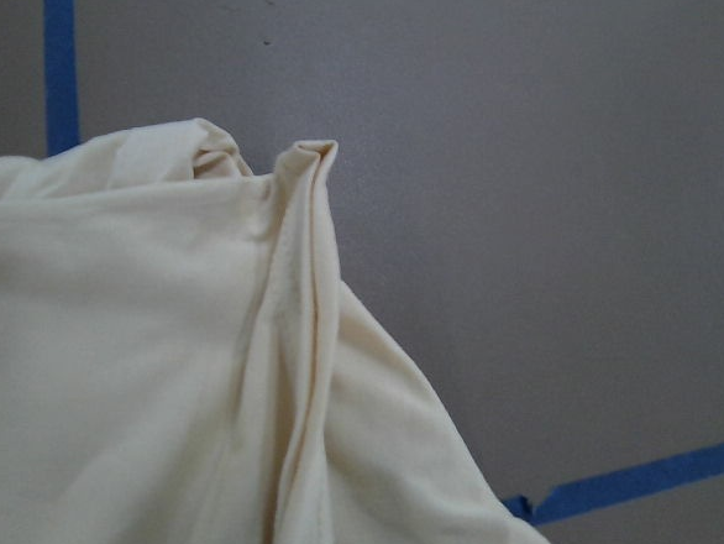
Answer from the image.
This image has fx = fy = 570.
### depth from camera for the spot at (52,262)
A: 8.4 centimetres B: 31.5 centimetres C: 4.3 centimetres D: 16.2 centimetres
D

### depth from camera for the spot at (92,11)
A: 21.1 centimetres B: 44.5 centimetres
A

### depth from camera for the spot at (130,392)
A: 15.6 centimetres B: 3.4 centimetres C: 7.3 centimetres D: 1.6 centimetres
A

